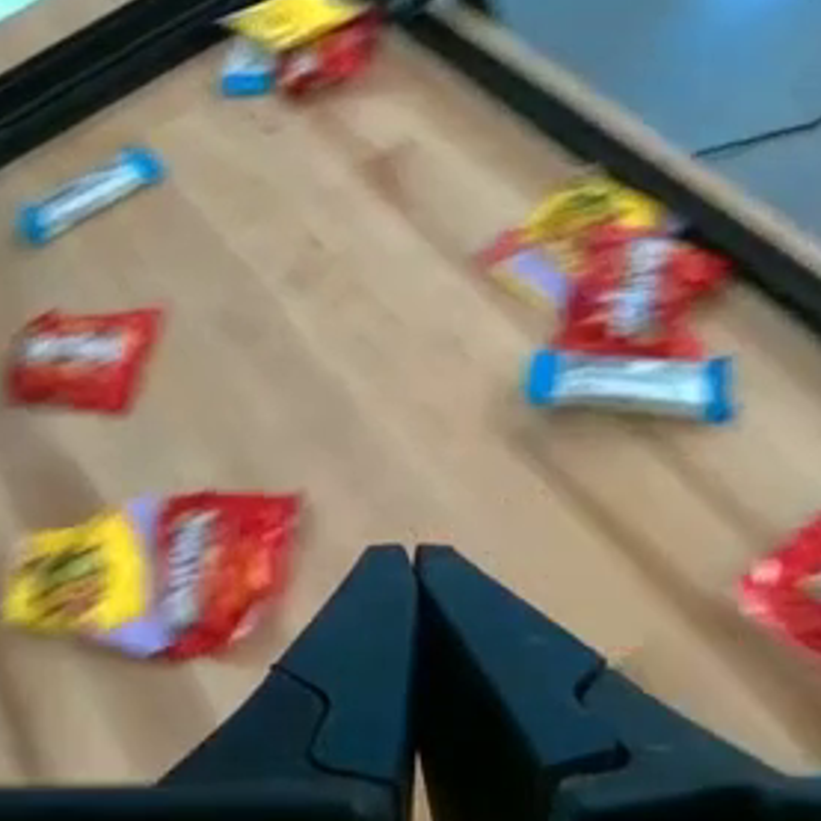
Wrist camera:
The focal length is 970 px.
Input: Suppose a light puff of air blows the yellow candy at (78, 579) slightly toward the camera's right. Do the yellow candy at (78, 579) and the yellow wrapper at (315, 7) end up further apart or closer together? Answer in JSON.
Output: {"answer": "closer together"}
Input: Because of the yellow candy at (78, 579), which side of the frame is the safe lane, right or left? Answer in JSON.
Output: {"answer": "right"}
Input: Would the red candy at (223, 534) lead if the yellow wrapper and the red candy at (223, 534) got reeled in toward the camera together? Answer in JSON.
Output: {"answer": "yes"}
